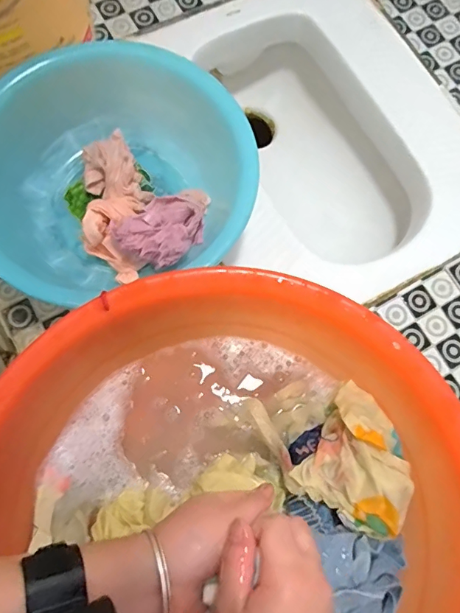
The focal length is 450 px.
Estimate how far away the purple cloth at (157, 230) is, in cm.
53.0
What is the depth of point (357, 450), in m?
0.422
